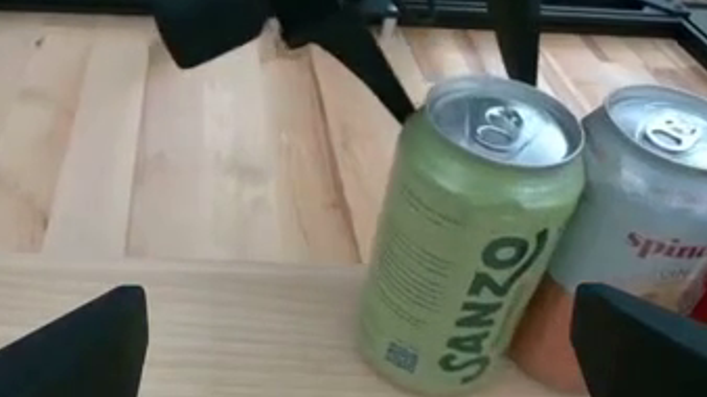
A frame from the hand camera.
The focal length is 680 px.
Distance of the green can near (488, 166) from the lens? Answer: Around 9 inches.
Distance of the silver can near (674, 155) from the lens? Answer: Around 9 inches.
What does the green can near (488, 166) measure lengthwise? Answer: It's about 5 inches long.
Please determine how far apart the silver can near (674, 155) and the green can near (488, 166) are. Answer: 3 inches or so.
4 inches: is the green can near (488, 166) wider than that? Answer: No
